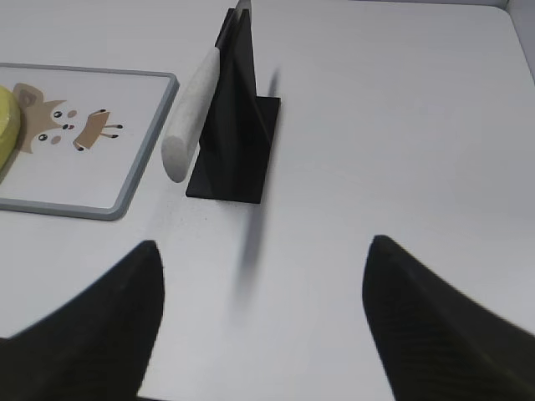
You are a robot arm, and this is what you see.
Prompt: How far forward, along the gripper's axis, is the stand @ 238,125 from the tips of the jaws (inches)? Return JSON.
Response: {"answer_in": 12.0}

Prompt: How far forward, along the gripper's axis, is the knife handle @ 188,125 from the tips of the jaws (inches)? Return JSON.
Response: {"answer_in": 6.9}

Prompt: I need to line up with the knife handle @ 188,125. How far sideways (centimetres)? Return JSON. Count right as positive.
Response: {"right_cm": -4.9}

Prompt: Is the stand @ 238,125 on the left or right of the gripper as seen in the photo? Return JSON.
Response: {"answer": "left"}

